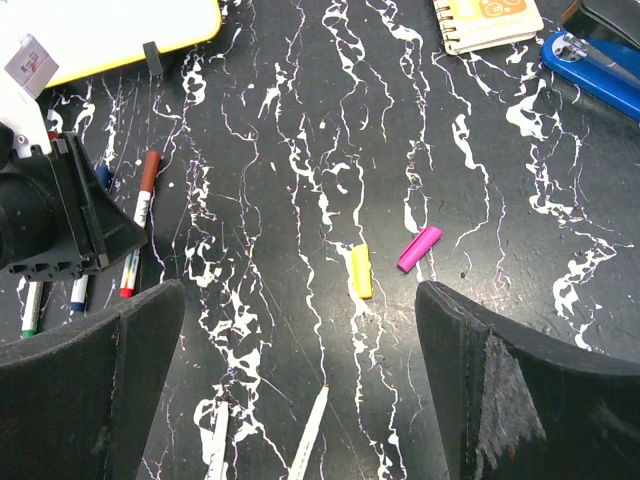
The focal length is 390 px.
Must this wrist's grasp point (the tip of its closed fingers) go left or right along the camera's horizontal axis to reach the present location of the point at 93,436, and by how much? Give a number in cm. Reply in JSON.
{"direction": "left", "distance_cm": 4.2}

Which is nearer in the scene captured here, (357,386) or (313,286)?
(357,386)

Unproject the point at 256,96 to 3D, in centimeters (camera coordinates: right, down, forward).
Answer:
(-6.3, -14.5, 38.7)

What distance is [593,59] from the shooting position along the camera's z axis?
31.8 cm

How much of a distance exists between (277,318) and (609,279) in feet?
0.819

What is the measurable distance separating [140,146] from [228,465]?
1.007 ft

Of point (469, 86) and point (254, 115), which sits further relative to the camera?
point (254, 115)

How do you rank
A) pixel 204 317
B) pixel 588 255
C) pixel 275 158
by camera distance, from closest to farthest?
1. pixel 588 255
2. pixel 204 317
3. pixel 275 158

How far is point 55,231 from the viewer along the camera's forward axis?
252mm

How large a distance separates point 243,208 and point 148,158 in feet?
0.367

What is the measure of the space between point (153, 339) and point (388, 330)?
213 mm

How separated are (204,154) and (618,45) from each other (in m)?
0.347

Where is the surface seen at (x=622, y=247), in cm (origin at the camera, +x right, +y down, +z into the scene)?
(22.2, 0.3, 28.6)

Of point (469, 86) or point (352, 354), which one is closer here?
point (352, 354)

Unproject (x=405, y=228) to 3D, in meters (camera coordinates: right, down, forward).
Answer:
(0.069, -0.012, 0.321)

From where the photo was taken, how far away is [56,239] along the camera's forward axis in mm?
254

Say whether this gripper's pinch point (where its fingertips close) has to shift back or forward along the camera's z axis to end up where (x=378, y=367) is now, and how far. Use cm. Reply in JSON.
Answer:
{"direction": "forward", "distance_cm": 14.6}

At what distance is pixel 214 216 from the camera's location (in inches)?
14.09

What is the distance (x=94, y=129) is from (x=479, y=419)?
17.99 inches

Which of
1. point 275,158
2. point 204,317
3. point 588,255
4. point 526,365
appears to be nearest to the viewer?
point 526,365

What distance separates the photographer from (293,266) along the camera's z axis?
0.330 metres

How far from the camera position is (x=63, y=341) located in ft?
0.275

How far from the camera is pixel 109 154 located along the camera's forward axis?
40.2 cm

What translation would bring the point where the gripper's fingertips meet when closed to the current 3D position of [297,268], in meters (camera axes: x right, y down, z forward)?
(-0.011, 0.004, 0.180)

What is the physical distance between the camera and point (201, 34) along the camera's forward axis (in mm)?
385

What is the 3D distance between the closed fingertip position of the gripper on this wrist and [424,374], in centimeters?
18.0

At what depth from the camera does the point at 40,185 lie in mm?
246
